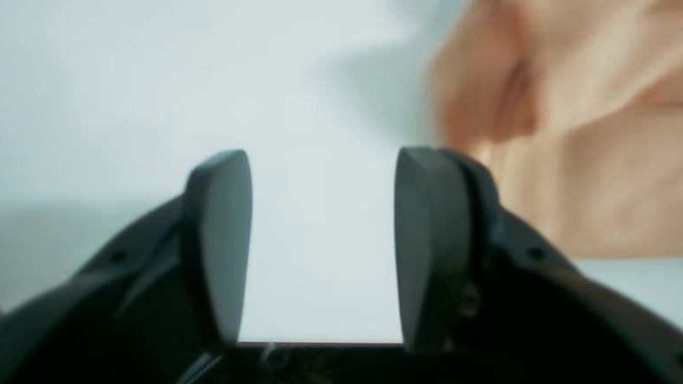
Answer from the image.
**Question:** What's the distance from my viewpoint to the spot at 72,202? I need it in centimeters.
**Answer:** It's roughly 23.3 cm from the lens.

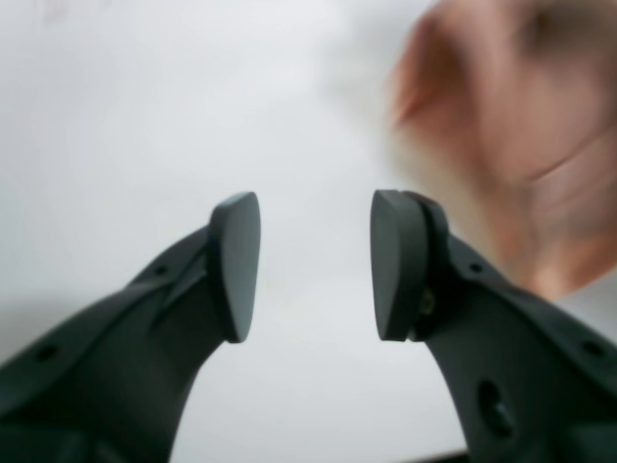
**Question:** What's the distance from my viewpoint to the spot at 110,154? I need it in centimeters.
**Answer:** It's roughly 26.4 cm from the lens.

